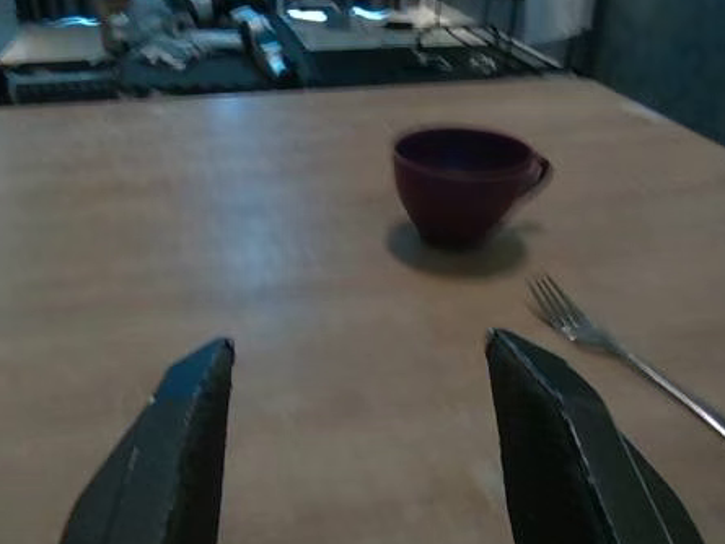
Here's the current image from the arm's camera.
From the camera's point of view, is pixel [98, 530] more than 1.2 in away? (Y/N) Y.
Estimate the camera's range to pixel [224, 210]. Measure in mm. 498 mm.
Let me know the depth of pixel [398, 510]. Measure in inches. 10.8 in.
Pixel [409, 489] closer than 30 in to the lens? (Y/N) Y.
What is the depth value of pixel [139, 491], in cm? 7.0 cm.
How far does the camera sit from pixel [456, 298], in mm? 407 mm.
